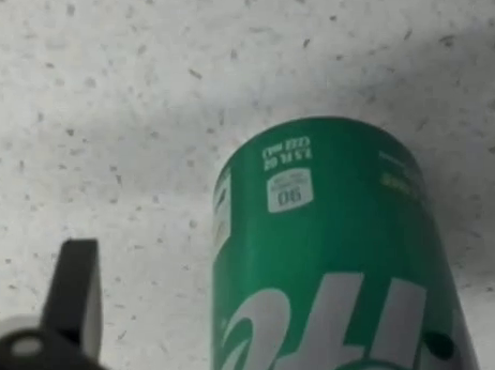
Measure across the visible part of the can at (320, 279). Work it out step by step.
Actual size ~ 5.6 cm
Endpoints: (212, 288), (450, 270)
Size in the image = sqrt((450 - 212)**2 + (288 - 270)**2) = 239 px
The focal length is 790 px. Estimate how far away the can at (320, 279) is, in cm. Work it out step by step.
Distance = focal length * actual size / size in the image = 790 * 5.6 / 239 = 18.5 cm
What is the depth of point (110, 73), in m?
0.21
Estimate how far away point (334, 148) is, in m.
0.20
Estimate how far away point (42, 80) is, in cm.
21.1
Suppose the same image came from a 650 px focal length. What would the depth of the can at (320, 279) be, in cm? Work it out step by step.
Distance = focal length * actual size / size in the image = 650 * 5.6 / 239 = 15.2 cm
